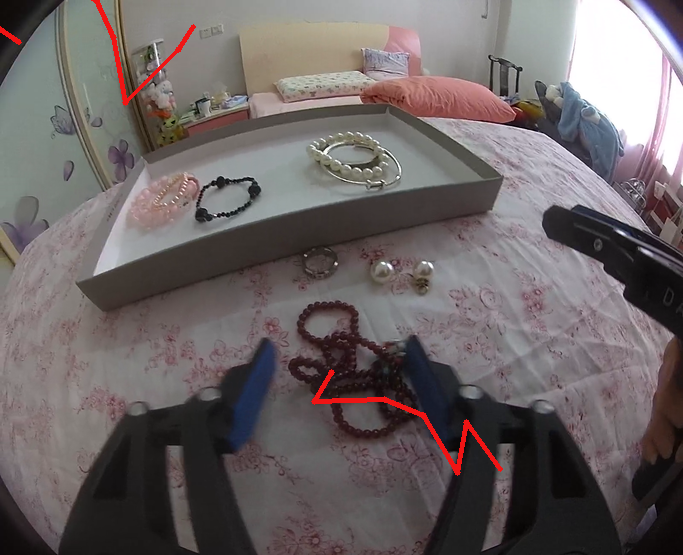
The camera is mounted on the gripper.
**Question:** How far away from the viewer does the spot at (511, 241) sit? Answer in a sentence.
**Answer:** I'd say 173mm.

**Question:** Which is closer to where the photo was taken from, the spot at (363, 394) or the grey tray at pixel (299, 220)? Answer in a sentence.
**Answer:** The spot at (363, 394) is closer.

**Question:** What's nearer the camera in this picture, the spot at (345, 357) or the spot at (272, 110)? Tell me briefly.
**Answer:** Should be the spot at (345, 357).

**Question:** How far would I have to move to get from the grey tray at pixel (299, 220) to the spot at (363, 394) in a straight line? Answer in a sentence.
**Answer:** My estimate is 95mm.

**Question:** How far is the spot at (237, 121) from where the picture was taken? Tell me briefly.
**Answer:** Around 1450mm.

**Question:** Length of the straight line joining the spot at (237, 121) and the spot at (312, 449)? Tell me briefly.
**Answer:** approx 1898mm

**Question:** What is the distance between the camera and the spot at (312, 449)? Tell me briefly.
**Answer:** Around 95mm.

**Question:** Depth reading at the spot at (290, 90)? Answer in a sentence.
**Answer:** It's about 1319mm away.

